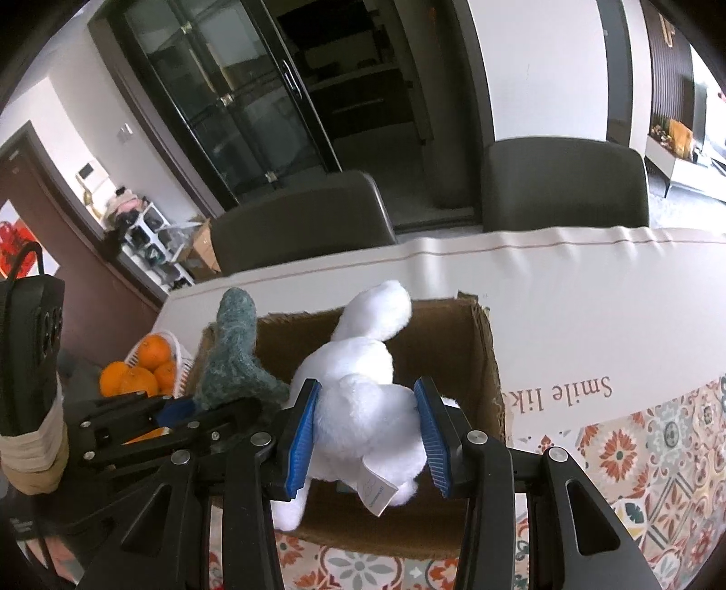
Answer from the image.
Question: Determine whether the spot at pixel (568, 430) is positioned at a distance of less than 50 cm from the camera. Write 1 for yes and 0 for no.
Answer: 1

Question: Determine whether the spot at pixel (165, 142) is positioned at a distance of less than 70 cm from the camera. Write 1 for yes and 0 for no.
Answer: 0

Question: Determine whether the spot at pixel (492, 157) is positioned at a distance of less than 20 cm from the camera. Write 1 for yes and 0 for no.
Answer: 0

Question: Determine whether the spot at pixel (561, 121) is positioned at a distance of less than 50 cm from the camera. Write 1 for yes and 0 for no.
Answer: 0

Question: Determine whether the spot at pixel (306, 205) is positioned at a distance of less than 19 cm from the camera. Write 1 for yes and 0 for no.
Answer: 0

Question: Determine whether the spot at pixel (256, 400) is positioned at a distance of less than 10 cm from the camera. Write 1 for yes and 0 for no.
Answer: 0

